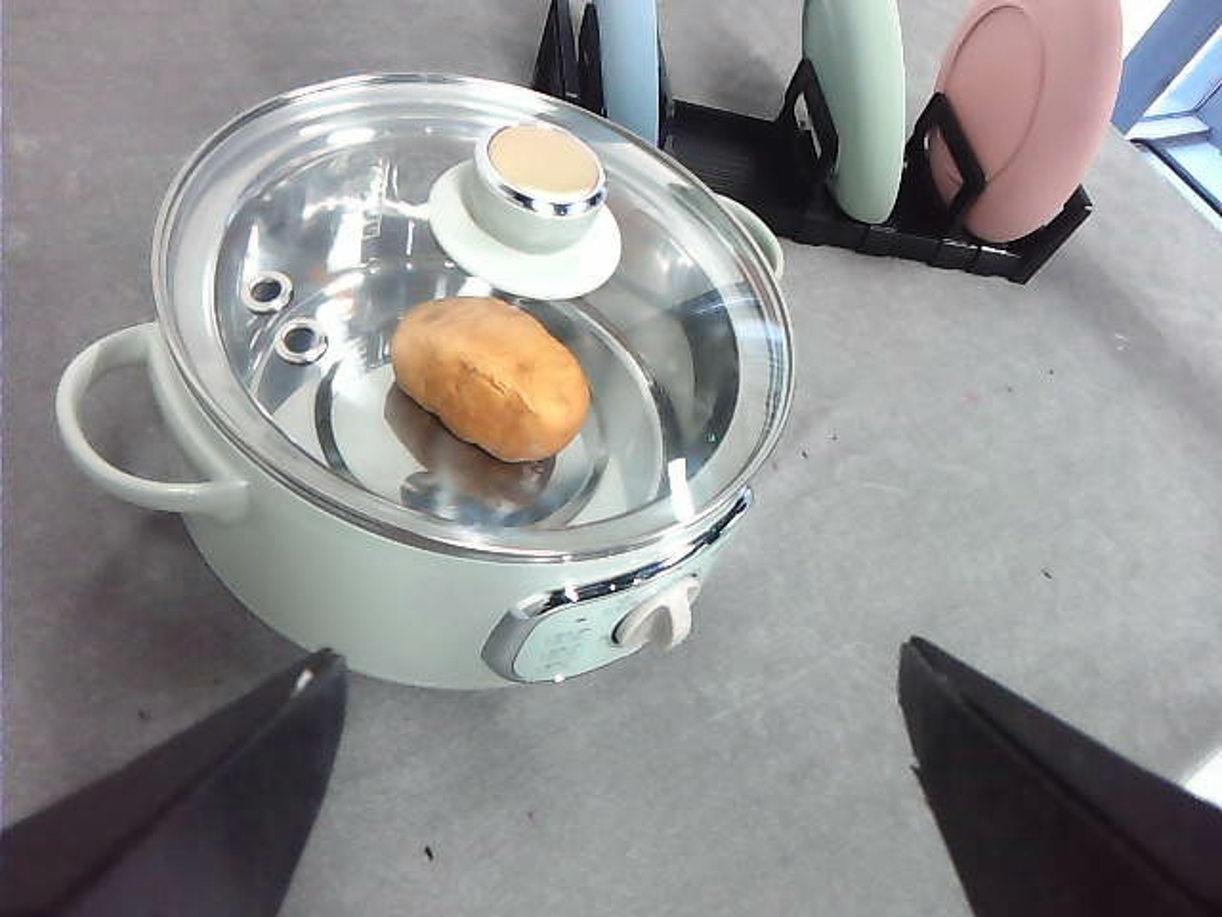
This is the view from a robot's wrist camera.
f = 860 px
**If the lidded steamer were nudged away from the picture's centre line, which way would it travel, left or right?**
Left.

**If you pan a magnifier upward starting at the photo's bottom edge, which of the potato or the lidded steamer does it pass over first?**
The lidded steamer.

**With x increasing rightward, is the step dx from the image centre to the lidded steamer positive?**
No.

